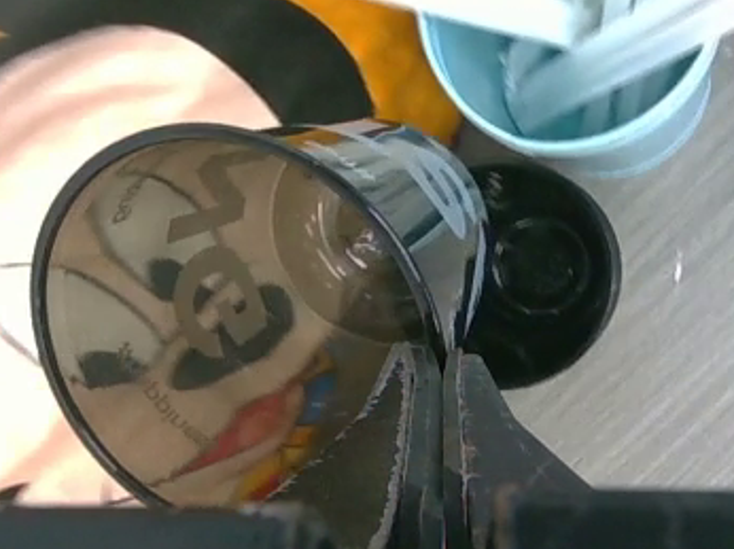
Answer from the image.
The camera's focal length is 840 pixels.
Query: If this photo were flipped upside down, would the black cup at [552, 276] appear below the blue cup at [463, 54]?
Result: no
Query: Pulling the black cup at [552, 276] toward the side edge of the photo it's farthest from: right or left?
Result: left
Query: Scanning the photo from top to bottom, do you reach the blue cup at [463, 54] before the black cup at [552, 276]?
Result: yes
Query: Going by the picture, should the black cup at [552, 276] be shifted right or left to make it less off-centre?
Result: left
